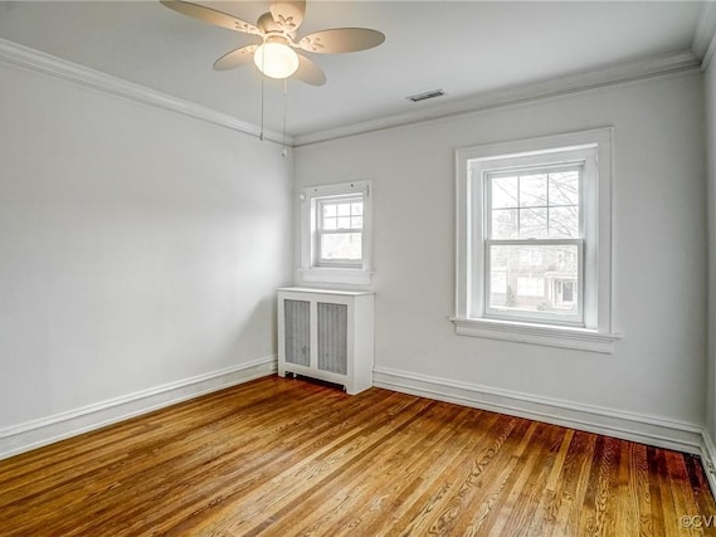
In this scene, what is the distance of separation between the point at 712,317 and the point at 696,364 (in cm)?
39

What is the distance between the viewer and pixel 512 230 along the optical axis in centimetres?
356

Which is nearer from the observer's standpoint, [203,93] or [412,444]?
[412,444]

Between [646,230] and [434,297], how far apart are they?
1.69m

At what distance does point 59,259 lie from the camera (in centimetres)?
294

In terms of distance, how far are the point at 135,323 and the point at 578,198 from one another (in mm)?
3658

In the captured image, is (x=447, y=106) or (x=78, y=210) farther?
(x=447, y=106)

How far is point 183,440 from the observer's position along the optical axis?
2961 mm

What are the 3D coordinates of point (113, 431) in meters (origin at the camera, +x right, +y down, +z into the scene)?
(-1.80, 1.21, 3.09)

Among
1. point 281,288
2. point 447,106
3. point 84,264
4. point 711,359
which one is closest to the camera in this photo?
point 711,359

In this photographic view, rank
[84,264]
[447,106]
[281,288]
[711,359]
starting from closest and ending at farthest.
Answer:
[711,359] < [84,264] < [447,106] < [281,288]

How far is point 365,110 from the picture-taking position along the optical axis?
3.85 metres

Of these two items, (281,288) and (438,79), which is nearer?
(438,79)

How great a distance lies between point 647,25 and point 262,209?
137 inches

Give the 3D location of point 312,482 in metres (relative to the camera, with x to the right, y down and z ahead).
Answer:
(-0.26, 1.23, 2.42)

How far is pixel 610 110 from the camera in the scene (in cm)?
303

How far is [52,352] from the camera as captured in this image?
9.55ft

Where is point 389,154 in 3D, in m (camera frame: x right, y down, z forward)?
(0.31, -1.12, 4.11)

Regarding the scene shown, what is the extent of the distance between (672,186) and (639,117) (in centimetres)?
53

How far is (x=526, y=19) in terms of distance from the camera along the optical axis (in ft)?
7.72

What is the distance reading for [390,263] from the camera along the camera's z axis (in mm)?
4130

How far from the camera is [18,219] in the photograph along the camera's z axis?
2.73m

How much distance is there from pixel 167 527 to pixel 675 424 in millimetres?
3148
